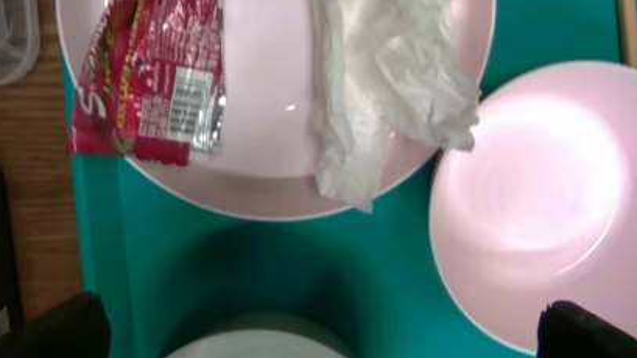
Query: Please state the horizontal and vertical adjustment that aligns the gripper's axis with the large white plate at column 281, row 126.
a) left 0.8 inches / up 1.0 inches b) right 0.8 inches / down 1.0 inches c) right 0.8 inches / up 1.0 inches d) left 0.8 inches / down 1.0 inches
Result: d)
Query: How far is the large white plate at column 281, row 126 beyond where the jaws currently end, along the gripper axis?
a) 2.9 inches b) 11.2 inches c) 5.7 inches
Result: c)
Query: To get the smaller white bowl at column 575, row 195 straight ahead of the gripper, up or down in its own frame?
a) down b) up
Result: a)
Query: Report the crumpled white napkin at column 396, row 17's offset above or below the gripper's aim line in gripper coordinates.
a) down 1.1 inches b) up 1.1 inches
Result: b)
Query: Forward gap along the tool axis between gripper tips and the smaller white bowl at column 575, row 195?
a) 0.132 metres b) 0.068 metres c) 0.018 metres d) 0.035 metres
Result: a)
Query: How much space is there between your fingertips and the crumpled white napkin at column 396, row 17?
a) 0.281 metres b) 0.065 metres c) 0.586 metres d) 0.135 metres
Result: d)
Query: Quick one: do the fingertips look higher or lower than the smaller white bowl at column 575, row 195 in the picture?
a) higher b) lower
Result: b)
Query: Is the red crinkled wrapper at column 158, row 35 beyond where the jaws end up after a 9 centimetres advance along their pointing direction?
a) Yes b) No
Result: a)
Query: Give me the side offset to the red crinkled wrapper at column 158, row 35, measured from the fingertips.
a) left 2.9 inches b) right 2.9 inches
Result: a)
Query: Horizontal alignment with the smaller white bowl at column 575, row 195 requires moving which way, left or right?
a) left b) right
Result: b)
